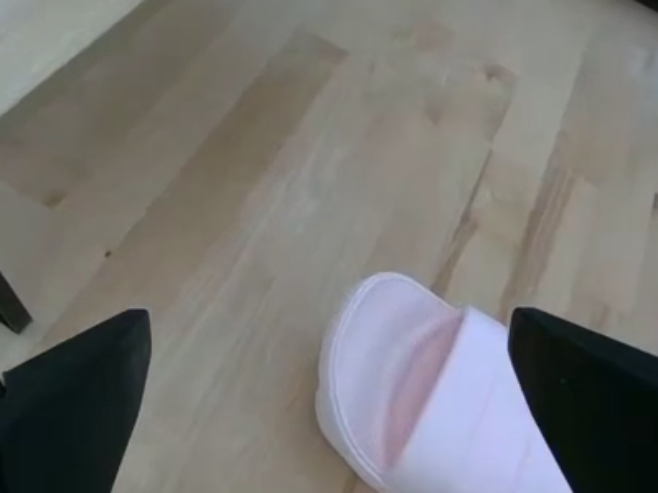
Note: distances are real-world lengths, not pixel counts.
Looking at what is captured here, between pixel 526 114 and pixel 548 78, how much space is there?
0.191ft

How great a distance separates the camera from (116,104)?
1.197 feet

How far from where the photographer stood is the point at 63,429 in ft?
0.232

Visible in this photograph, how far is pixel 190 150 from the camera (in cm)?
36.4

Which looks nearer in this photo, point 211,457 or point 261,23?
point 211,457

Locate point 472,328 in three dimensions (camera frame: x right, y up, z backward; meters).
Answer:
(0.068, -0.040, -0.263)

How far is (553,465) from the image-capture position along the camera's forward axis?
23.8cm

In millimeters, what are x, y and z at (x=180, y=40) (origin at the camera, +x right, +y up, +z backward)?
(-116, 160, -405)

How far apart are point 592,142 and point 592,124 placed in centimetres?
2.1

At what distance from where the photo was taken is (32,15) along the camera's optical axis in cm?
19.4

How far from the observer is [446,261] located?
0.380 m

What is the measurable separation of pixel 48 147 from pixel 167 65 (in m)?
0.110

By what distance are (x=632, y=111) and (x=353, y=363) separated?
407mm

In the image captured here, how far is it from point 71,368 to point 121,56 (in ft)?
1.203

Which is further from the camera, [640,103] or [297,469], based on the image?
[640,103]

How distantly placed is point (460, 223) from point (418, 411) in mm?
186

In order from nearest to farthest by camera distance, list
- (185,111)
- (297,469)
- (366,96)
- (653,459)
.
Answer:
(653,459) < (297,469) < (185,111) < (366,96)

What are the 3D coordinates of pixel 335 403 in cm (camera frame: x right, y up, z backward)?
(0.3, -7.3, -25.0)

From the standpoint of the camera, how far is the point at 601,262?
417 mm

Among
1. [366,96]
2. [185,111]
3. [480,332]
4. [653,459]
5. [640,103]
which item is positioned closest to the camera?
[653,459]

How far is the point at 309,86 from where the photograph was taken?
41.9cm

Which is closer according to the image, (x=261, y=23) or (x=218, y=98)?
(x=218, y=98)

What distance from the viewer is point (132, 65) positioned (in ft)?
1.255
